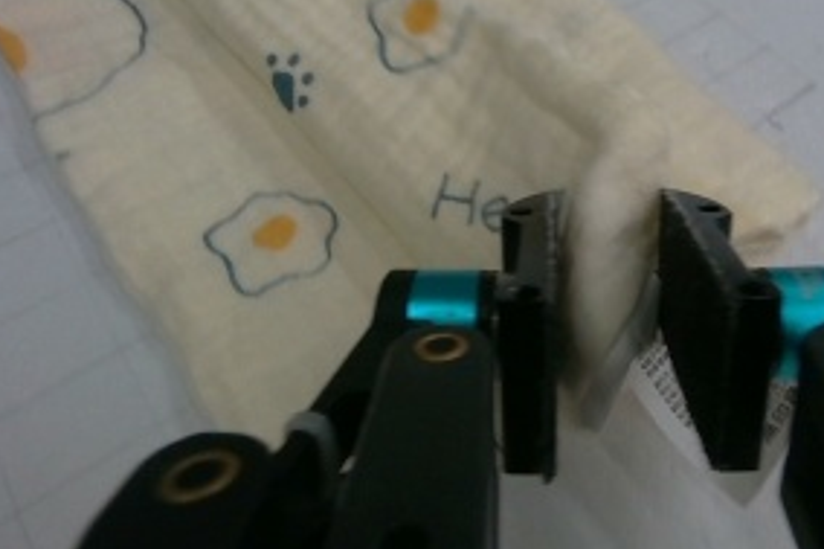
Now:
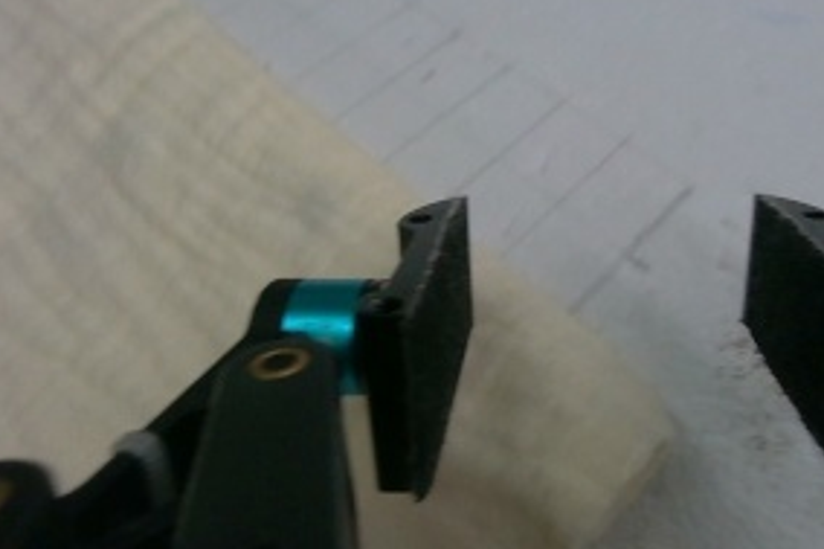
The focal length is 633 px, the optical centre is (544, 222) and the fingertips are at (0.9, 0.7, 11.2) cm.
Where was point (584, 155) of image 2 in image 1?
[735, 50]
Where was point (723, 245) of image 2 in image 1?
out of view
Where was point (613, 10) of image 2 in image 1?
out of view
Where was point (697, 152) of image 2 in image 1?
[818, 63]
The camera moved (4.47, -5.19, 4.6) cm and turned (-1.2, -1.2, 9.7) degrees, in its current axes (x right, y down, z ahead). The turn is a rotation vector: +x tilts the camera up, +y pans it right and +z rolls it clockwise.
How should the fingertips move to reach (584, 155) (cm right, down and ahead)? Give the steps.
In image 1: (735, 50)
Lens distortion: small
Corrected for the turn = (735, 50) rotated by (1.2, 1.2, -9.7) degrees = (717, 3)
Parallax in y = 3 - 155 = -152 px
Pixels from centre = 3 - 222 = -219 px
Depth = (focal length * move down - pixels from centre * move ahead) / parallax = (633 * (-5.19) - (-219) * 4.6) / (-152) = (-3285.27 - (-1007.4)) / (-152) = -2277.87 / (-152) = 15.0 cm
Right of the camera = (x - centre x) * depth / focal length = (584 - 544) * 15.0 / 633 = 0.9 cm
Down from the camera = (y - centre y) * depth / focal length = (155 - 222) * 15.0 / 633 = -1.6 cm
Offset = (right, down, depth) - fingertips = (0.9, -1.6, 15.0) - (0.9, 0.7, 11.2) = (0.0, -2.3, 3.8) cm
Would the fingertips close on that exact spot? no
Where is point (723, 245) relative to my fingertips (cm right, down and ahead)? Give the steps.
In image 1: out of view, so can't triangulate
Depth ~ 13.6 cm
Right of the camera = (x - centre x) * depth / focal length = (723 - 544) * 13.6 / 633 = 3.8 cm
Down from the camera = (y - centre y) * depth / focal length = (245 - 222) * 13.6 / 633 = 0.5 cm
Offset = (right, down, depth) - fingertips = (3.8, 0.5, 13.6) - (0.9, 0.7, 11.2) = (2.9, -0.2, 2.4) cm
Would the fingertips close on that exact spot? no
